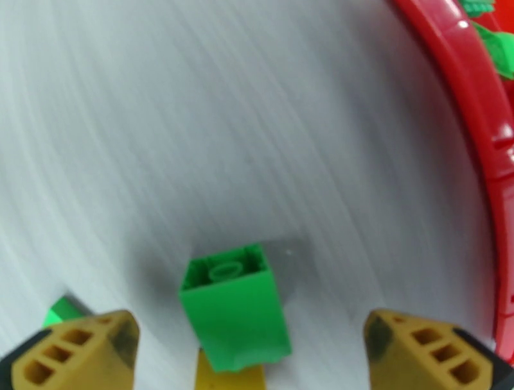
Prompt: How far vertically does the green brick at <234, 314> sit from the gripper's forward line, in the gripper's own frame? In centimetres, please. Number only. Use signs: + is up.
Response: 1.1

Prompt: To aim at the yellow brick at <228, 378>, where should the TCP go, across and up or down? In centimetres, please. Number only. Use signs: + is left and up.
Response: (1.4, -3.2)

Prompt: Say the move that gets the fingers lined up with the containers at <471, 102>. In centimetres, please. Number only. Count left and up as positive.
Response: (-9.8, 8.5)

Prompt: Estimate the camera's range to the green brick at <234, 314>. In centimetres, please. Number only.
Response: 8.4

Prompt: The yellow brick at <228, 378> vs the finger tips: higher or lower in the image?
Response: lower

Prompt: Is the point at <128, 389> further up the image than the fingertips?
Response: no

